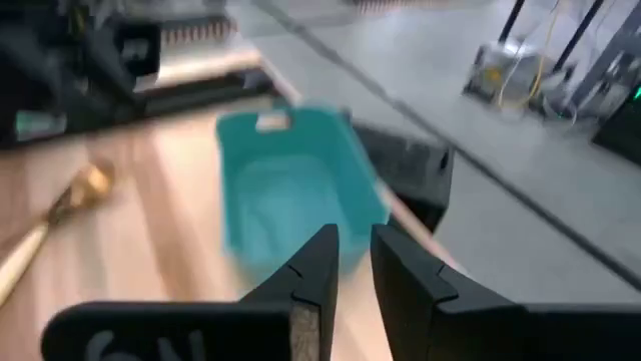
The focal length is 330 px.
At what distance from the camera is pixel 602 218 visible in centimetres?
156.5

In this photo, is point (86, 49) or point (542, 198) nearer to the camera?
point (86, 49)

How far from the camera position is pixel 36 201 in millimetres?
360

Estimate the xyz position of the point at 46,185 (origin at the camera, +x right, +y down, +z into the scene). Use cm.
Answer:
(-32.8, 0.4, 37.7)

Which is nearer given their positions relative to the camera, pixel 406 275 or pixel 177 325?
pixel 177 325

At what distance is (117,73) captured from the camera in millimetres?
245

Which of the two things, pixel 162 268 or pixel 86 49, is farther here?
pixel 162 268

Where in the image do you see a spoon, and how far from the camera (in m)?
(75, 191), 0.355 m

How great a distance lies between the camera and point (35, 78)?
0.702 feet

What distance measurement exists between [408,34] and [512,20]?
34.22 inches

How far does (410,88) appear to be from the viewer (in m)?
2.340

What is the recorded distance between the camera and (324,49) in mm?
2679

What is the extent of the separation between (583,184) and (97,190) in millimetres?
2147

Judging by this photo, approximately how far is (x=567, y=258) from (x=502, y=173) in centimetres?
52.5

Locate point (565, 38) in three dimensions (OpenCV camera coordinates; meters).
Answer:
(2.079, -1.237, 2.787)

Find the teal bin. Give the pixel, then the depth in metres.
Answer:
[290,191], 0.403 metres

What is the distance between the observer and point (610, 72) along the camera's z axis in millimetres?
2070

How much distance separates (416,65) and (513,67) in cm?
72.6

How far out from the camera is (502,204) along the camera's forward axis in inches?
62.37
